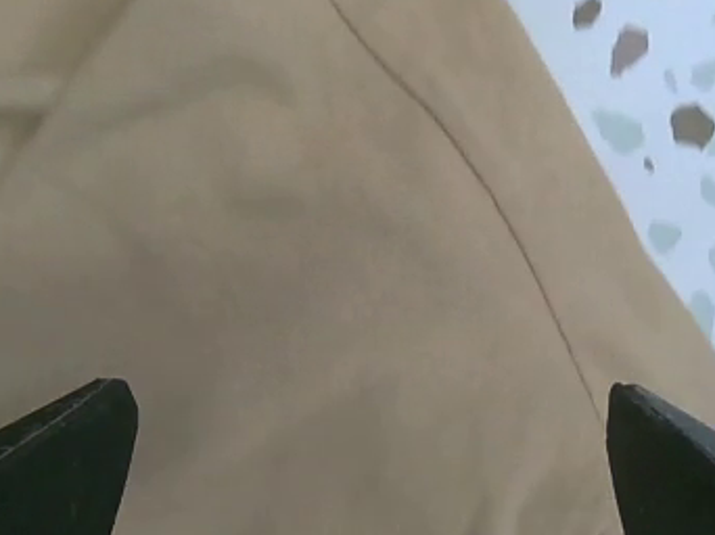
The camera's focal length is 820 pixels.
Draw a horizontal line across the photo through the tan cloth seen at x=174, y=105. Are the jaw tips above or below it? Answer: The jaw tips appear below the tan cloth seen at x=174, y=105 in the photo.
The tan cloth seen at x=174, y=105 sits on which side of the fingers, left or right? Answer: In this image, the tan cloth seen at x=174, y=105 sits on the gripper's left.
